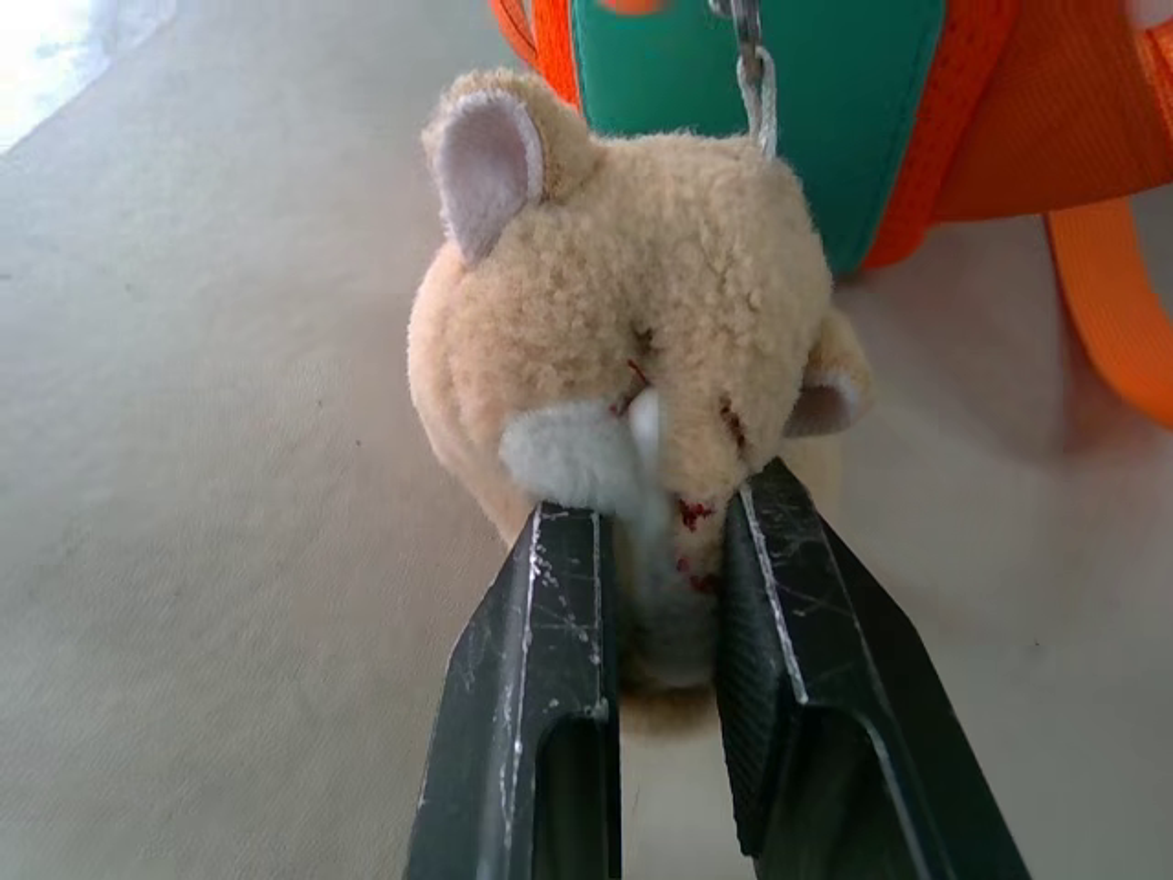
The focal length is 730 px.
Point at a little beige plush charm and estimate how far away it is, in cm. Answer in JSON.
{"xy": [633, 351], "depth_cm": 7.5}
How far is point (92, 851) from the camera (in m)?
0.093
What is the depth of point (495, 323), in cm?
7.6
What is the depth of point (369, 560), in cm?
11.5
